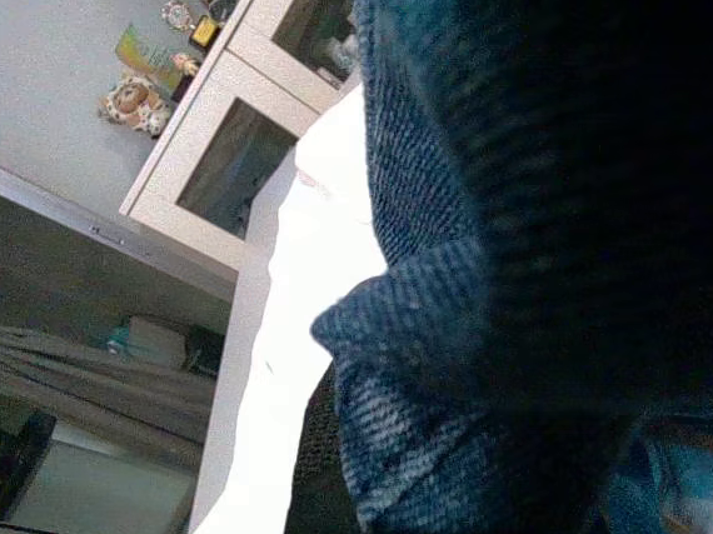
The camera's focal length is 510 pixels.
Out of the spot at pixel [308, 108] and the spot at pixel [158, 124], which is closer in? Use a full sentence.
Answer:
Of the spot at pixel [158, 124] and the spot at pixel [308, 108], the one nearer the lens is the spot at pixel [308, 108].
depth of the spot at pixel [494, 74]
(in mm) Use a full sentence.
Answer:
The distance from the camera to the spot at pixel [494, 74] is 50 mm.
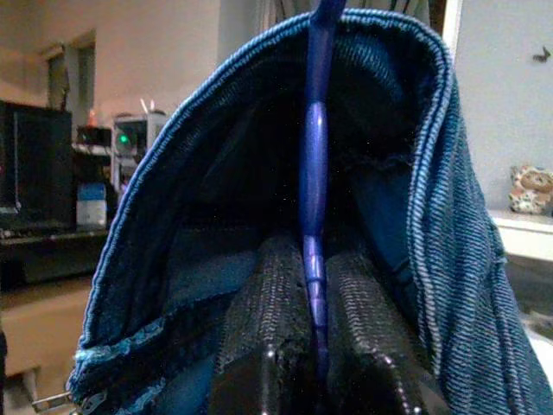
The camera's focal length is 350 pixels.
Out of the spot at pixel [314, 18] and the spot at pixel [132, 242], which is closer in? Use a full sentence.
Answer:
Of the spot at pixel [132, 242] and the spot at pixel [314, 18], the one nearer the lens is the spot at pixel [314, 18].
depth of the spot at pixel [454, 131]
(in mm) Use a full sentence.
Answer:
The distance from the camera to the spot at pixel [454, 131] is 67 mm.
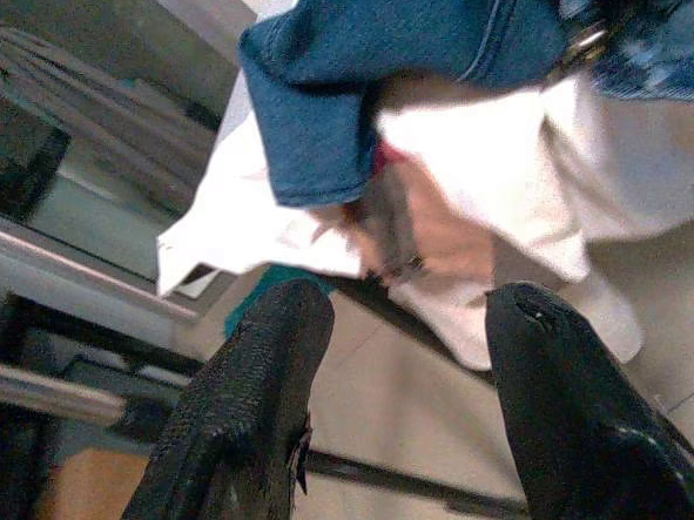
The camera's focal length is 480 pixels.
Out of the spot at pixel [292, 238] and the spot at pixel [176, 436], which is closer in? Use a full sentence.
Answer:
Of the spot at pixel [176, 436] and the spot at pixel [292, 238], the one nearer the lens is the spot at pixel [176, 436].
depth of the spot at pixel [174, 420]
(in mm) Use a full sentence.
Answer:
The distance from the camera to the spot at pixel [174, 420] is 63 mm.
